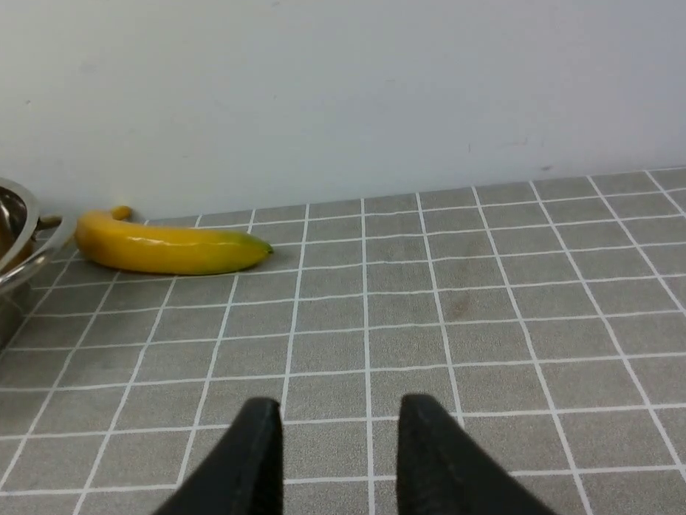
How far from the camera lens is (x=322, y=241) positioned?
1.589 feet

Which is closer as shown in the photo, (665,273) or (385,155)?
(665,273)

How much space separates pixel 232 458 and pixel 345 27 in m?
0.424

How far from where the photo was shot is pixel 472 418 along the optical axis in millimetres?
321

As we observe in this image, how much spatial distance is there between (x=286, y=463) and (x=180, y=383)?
3.53 inches

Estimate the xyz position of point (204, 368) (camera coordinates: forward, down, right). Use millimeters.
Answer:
(374, 63, -79)

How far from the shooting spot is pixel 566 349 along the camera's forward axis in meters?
0.356

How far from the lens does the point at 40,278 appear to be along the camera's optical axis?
48.0cm

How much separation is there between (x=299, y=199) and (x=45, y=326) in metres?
0.219

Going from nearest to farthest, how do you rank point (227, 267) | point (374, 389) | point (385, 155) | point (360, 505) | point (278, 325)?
1. point (360, 505)
2. point (374, 389)
3. point (278, 325)
4. point (227, 267)
5. point (385, 155)

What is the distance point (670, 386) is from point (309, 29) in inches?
12.53

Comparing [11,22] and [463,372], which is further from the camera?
[11,22]

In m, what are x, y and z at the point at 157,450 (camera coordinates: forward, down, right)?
(0.323, 0.095, -0.091)

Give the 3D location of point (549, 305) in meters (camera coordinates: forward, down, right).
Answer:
(0.390, 0.027, 0.117)

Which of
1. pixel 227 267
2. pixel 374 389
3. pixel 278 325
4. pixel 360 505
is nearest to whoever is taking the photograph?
pixel 360 505

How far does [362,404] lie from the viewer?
0.336 m

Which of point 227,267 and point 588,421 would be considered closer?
point 588,421

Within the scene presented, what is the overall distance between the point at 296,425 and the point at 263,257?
0.165 metres

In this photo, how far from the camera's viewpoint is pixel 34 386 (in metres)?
0.375

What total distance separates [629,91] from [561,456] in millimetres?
304

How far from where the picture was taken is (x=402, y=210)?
1.682 ft

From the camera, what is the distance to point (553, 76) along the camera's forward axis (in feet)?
1.605

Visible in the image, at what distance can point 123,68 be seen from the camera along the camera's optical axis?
19.19 inches
